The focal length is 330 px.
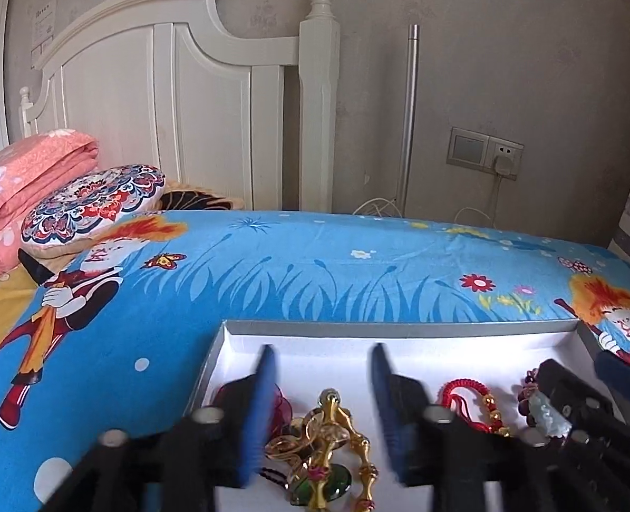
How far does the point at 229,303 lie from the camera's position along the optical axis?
0.901 ft

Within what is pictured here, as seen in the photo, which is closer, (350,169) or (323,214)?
(323,214)

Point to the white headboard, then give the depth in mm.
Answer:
(177, 96), 749 mm

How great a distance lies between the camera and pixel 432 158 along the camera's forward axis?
0.69 metres

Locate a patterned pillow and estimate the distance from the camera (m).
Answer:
(93, 202), 0.525 m

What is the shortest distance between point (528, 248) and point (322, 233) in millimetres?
283

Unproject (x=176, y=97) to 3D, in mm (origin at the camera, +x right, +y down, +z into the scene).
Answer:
(-374, -432, 751)

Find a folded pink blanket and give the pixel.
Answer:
[19,186]

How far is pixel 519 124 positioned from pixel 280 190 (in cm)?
59.5

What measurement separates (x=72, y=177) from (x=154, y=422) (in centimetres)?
99.7

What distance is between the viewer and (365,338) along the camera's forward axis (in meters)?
0.21

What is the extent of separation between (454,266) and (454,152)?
440 mm

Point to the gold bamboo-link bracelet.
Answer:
[343,460]

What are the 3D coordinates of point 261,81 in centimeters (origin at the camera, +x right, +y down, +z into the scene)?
(-12.6, -40.5, 67.2)

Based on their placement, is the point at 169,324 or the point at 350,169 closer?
the point at 169,324

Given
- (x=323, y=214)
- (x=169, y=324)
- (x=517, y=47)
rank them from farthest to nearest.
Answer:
(x=517, y=47) → (x=323, y=214) → (x=169, y=324)

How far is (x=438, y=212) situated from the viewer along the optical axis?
0.74m

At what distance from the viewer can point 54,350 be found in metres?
0.21

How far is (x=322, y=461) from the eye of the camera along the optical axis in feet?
0.40

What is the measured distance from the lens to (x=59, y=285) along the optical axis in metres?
0.28

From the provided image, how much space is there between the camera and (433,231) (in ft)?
1.28
